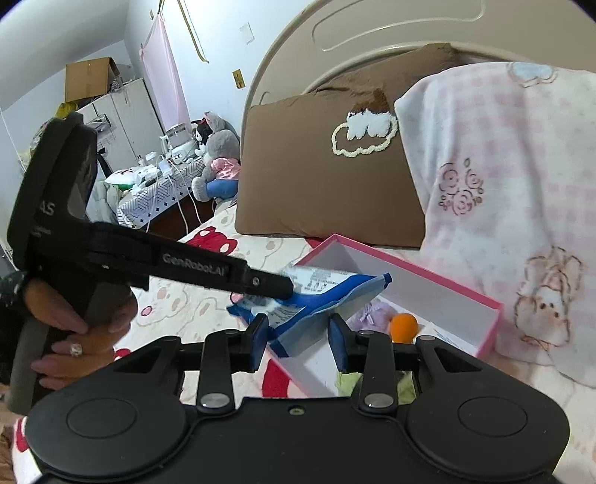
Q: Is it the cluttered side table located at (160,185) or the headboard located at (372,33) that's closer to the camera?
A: the headboard
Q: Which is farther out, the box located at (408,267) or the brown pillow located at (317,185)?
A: the brown pillow
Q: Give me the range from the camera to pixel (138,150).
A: approximately 238.1 cm
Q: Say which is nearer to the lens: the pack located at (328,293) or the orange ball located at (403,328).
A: the pack
